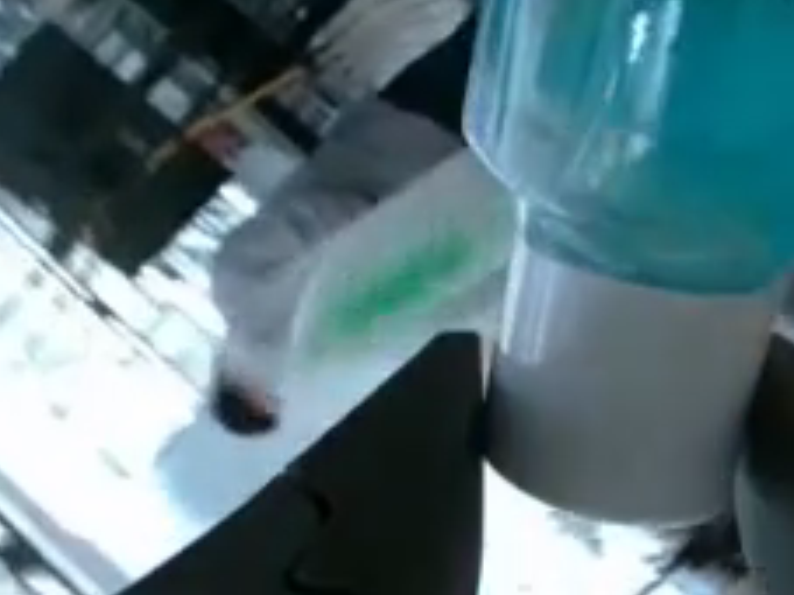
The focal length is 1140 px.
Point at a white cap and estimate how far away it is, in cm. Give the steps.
Location: (624, 369)
Edge pixels: (491, 371), (743, 412)
Size in pixels = √((743 − 491)² + (412 − 371)²) = 255 px
True size ≈ 2.1 cm
Depth = focal length × true size / size in pixels = 1140 × 2.1 / 255 = 9.4 cm
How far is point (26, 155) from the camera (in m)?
2.395
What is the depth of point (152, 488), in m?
3.385
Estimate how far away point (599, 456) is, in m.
0.090
